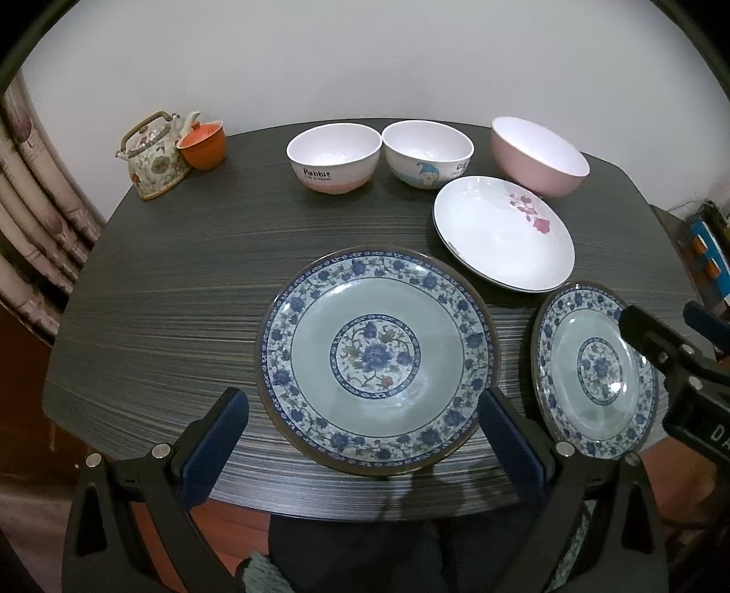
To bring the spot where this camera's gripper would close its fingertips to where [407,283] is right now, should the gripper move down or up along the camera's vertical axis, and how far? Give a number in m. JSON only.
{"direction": "up", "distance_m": 0.058}

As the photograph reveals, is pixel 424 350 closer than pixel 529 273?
Yes

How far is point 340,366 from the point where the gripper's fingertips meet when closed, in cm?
9.4

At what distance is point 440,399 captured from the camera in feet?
0.671

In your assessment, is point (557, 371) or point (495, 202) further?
point (495, 202)

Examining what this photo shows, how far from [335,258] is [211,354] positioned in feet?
0.489

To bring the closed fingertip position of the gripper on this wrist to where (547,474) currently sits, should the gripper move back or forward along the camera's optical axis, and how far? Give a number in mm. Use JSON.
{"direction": "back", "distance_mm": 76}

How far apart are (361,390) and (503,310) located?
153mm

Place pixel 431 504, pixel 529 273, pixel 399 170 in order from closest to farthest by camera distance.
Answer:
pixel 431 504 < pixel 529 273 < pixel 399 170

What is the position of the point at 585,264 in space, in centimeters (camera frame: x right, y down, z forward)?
(27.9, -5.5, 27.2)

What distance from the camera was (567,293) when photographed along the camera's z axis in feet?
0.761

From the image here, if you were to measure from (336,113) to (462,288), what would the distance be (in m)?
0.425

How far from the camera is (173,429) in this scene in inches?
7.86

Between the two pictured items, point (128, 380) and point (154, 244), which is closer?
point (128, 380)

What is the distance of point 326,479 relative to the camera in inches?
7.25

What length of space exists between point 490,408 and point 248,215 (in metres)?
0.338

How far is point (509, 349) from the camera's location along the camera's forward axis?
0.228m

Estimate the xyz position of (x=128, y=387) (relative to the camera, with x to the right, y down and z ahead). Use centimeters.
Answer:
(-25.6, 8.6, 21.7)

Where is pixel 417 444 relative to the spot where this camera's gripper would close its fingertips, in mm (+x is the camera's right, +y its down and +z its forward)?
(39, 64, 54)

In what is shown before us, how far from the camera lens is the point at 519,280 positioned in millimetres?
253

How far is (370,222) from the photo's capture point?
0.999ft

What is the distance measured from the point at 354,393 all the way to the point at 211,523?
76.9 cm

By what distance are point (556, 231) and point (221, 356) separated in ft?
1.273

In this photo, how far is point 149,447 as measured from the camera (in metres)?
0.188

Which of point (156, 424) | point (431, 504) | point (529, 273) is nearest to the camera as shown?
point (431, 504)

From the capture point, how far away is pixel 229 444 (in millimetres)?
83

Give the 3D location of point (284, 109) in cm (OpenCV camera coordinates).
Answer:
(-15.2, -37.8, 42.3)
